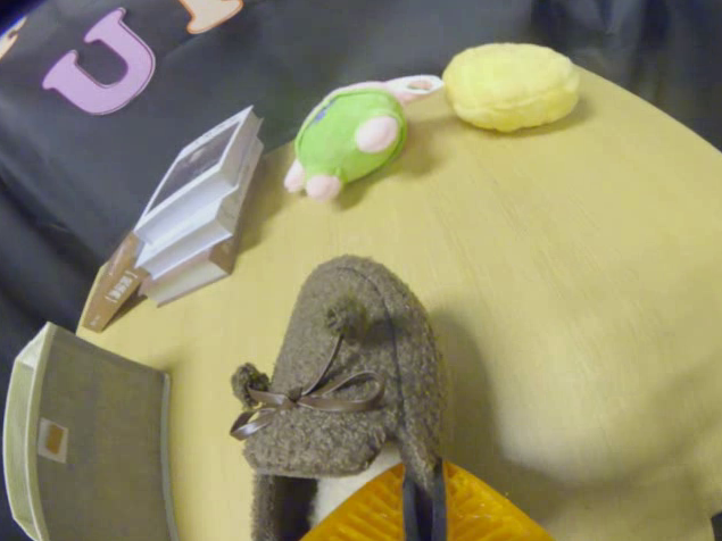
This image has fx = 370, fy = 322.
The green plush toy at column 348, row 138 or point column 197, row 248, which one's closer?
The green plush toy at column 348, row 138.
Estimate the camera's range to the yellow plush cushion at column 512, row 85. Answer in cm. Round it.
34 centimeters.
Is point column 538, row 301 further back in the scene than point column 507, row 225? Write 1 for yes and 0 for no.
0
Which of these is closer to the viewer: the pale wooden table at column 625, row 275 or point column 200, row 434?
The pale wooden table at column 625, row 275.
